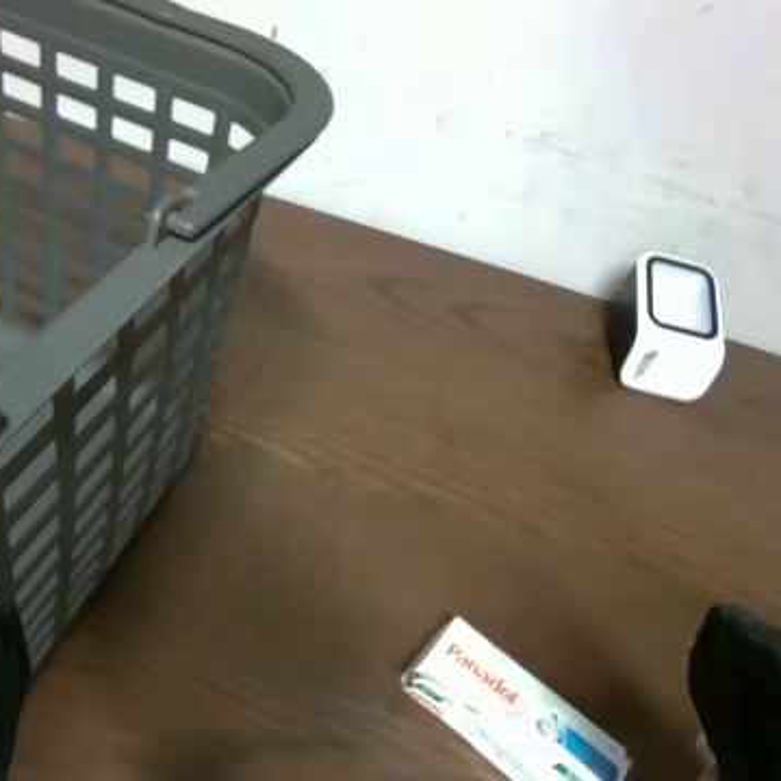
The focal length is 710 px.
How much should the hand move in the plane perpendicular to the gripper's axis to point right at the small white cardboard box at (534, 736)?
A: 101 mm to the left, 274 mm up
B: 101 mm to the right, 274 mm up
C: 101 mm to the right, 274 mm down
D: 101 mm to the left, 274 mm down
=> C
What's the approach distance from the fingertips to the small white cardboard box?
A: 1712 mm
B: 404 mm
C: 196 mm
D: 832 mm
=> C
